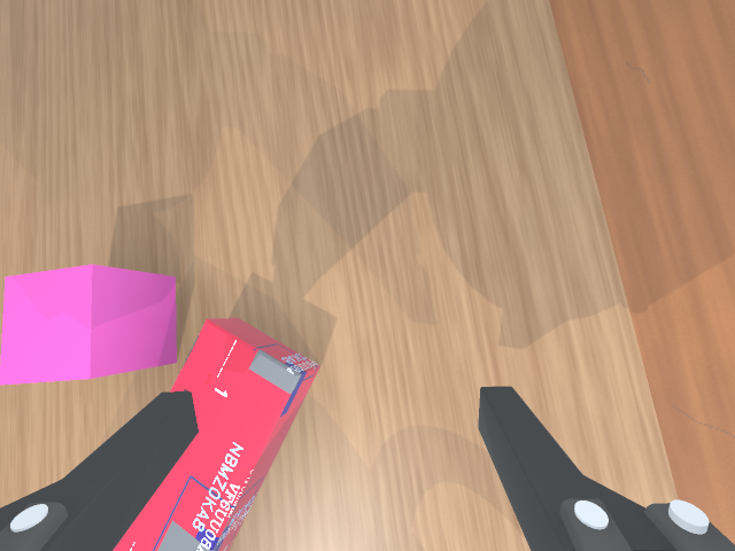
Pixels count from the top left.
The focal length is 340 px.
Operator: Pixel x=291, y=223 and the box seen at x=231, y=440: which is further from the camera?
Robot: pixel x=291, y=223
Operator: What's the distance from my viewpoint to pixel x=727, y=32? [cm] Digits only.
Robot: 11.9
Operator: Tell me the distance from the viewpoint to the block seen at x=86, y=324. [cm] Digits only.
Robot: 11.2
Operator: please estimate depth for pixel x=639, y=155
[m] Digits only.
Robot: 0.120
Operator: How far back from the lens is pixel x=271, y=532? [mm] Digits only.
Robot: 130
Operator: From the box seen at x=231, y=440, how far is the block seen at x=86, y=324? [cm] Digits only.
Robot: 6.1
